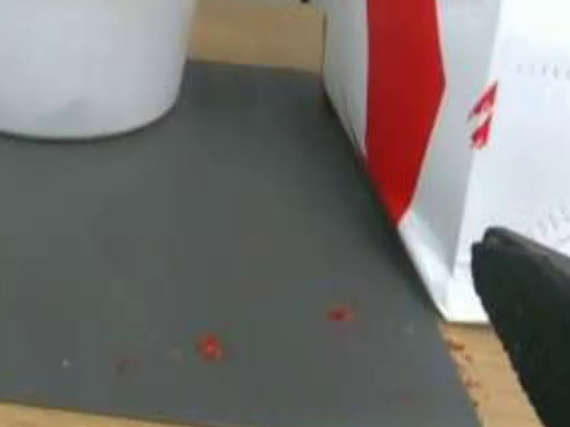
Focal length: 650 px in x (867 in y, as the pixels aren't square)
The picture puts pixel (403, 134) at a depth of 13.5 inches.
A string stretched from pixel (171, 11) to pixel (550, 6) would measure 9.0 inches.
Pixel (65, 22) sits 14.9 inches from the camera.
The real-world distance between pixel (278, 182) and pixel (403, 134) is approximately 4.1 inches.
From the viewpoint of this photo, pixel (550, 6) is 11.6 inches away.
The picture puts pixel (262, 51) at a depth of 26.2 inches.
